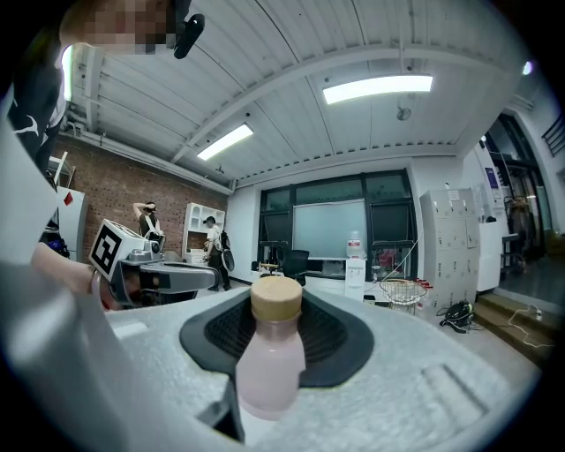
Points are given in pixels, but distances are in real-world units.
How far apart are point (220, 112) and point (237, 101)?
0.354m

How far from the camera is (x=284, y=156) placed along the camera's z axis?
2654 mm

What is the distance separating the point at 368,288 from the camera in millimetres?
1945

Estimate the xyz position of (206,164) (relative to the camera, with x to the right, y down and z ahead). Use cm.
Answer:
(-180.8, -144.5, 286.9)

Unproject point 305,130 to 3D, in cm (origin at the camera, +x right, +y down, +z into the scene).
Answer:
(41.6, -152.2, 189.6)

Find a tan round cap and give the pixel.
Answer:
(276,297)

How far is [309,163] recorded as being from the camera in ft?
8.982

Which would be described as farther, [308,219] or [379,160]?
[308,219]

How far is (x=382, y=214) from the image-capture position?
2.239 metres

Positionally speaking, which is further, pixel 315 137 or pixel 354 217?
pixel 354 217

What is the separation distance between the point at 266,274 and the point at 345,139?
2.992 m

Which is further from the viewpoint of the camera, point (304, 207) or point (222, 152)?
point (304, 207)

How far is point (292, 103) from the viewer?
1428mm

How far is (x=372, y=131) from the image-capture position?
169.0 centimetres

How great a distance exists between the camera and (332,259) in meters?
2.612

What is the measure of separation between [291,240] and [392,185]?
2493mm

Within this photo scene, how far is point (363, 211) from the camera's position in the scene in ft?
8.099

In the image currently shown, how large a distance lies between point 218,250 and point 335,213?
2.603 meters
